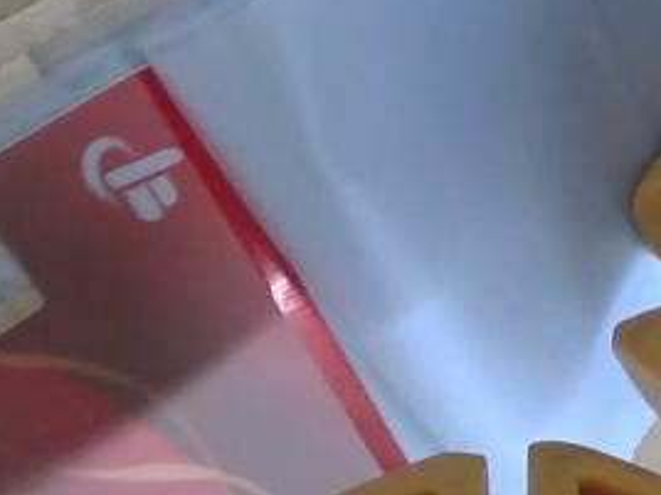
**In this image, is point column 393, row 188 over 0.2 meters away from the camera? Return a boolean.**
False

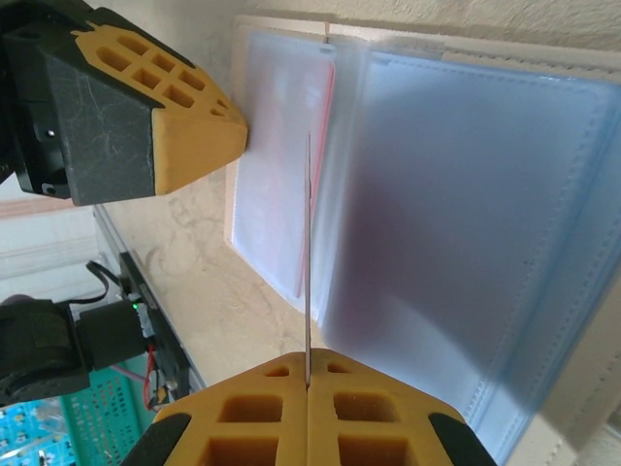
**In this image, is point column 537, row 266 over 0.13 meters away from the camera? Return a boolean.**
False

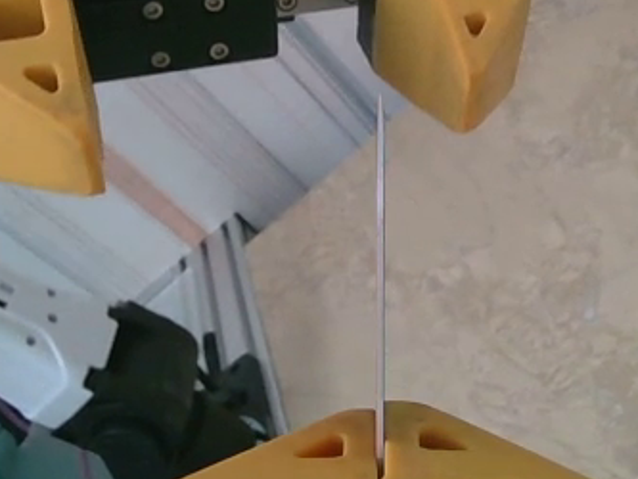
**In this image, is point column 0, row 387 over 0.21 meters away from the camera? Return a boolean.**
True

